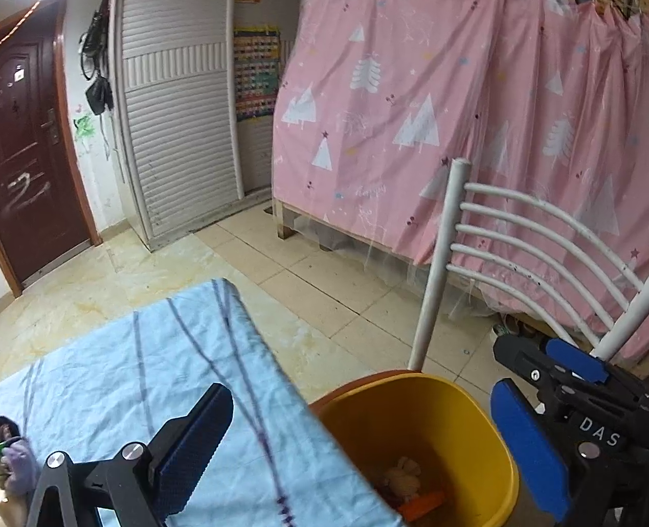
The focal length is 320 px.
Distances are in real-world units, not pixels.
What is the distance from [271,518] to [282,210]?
5.646 feet

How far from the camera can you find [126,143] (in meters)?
1.44

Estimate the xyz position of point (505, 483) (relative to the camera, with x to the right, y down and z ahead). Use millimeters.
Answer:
(191, 234, 234)

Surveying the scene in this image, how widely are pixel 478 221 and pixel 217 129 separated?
165.1cm

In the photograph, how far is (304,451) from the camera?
7.35 inches

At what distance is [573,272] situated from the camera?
83.5 cm

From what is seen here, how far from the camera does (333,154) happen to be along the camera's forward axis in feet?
4.51

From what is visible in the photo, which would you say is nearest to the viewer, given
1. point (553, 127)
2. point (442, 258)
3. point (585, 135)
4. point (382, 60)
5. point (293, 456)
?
point (293, 456)

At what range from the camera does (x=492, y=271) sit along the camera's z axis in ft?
3.34

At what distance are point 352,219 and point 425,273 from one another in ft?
1.37

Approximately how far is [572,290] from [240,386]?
1.08 metres

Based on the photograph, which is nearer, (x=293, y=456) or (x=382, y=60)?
(x=293, y=456)

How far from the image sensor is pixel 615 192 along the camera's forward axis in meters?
0.69

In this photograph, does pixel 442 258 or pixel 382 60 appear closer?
pixel 442 258

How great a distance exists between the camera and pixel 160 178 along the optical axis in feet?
5.61

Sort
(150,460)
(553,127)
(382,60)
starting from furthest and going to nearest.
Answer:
(382,60) > (553,127) > (150,460)

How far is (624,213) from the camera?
2.232 feet

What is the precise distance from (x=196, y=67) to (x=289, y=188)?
101.8cm

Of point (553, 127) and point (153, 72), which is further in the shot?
point (153, 72)

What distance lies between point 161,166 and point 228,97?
0.61 metres

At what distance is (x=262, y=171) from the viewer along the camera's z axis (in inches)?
90.53

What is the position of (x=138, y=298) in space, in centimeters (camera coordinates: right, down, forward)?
(-101.4, 15.8, 148.4)

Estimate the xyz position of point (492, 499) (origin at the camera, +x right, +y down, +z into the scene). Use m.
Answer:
(0.187, 0.267, 0.245)
